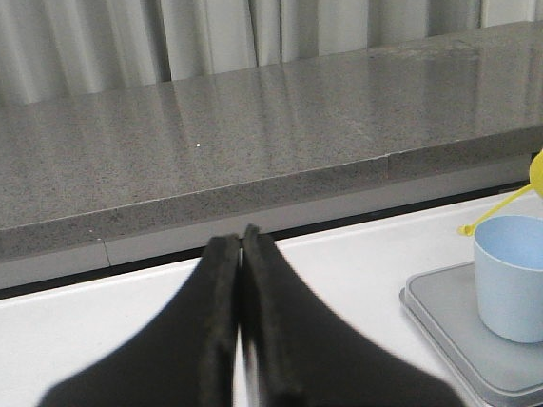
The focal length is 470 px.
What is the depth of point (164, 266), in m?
0.60
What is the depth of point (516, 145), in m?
0.63
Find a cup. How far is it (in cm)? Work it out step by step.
Pixel: (508, 242)
Opposite edges: (508, 215), (508, 339)
Apparent size = 339 - 215 = 124 px
Actual size ≈ 10.0 cm
Depth = focal length · actual size / apparent size = 470 · 10.0 / 124 = 37.9 cm
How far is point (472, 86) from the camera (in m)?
0.81
